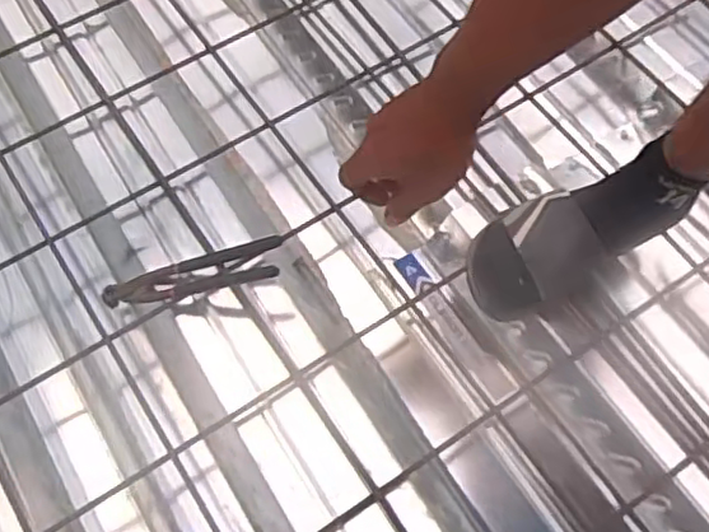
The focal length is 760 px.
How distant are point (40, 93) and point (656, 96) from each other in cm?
84.5

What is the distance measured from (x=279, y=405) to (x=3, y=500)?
29.3 cm

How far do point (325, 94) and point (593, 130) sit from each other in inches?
14.80

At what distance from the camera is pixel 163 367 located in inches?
35.65

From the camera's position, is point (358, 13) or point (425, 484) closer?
point (425, 484)

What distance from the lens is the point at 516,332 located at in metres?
0.861

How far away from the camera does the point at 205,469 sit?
2.913ft

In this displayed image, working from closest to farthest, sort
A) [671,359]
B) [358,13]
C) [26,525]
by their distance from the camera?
[26,525]
[671,359]
[358,13]

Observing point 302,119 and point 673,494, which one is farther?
point 302,119

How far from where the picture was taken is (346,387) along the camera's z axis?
0.839m

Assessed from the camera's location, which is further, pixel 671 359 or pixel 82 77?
pixel 82 77

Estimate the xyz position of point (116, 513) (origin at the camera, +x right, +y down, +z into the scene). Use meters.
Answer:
(-0.280, 0.291, 0.895)

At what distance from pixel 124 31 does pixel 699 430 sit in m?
0.903

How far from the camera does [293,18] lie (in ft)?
3.518

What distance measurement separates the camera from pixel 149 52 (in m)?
1.099

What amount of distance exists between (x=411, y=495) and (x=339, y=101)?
1.696 feet

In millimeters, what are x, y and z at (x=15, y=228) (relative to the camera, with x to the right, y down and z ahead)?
(-454, -50, 1021)

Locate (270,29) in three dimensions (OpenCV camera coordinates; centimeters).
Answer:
(-11.9, -33.4, 107.8)

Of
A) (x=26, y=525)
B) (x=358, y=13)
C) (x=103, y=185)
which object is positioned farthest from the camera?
(x=358, y=13)

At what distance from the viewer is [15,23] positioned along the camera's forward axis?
1101 mm

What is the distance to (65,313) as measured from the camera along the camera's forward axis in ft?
3.184

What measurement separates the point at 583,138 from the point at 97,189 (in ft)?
2.117

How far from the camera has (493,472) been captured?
847 millimetres
